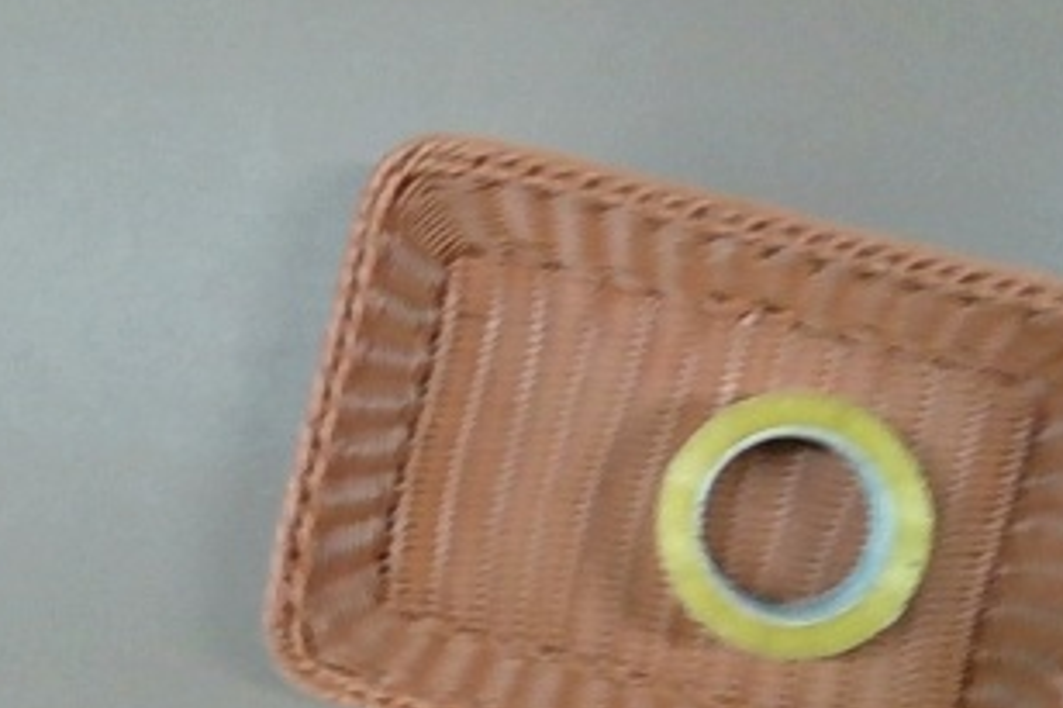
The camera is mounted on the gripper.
With a close-up lens at one fixed working distance, which of the tape or the basket @ <547, 316> would take more scanning to image completely?
The basket

When sorting by increasing size, is it an error if the tape comes earlier than the basket @ <547, 316>?
No

